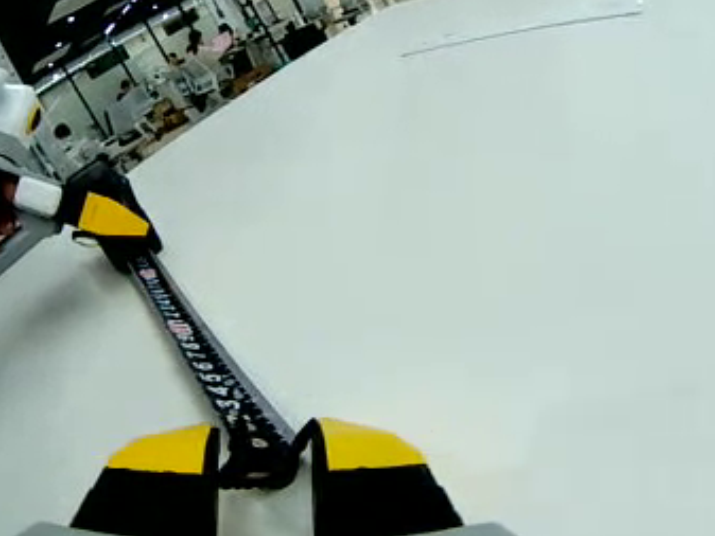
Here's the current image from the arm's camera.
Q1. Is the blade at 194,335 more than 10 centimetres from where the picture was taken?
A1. yes

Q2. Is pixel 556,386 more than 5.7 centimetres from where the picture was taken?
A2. yes

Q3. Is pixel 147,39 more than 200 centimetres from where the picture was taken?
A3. yes

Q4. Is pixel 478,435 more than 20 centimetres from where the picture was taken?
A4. no

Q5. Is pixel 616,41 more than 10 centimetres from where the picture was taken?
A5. yes

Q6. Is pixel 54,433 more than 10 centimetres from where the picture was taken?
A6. yes

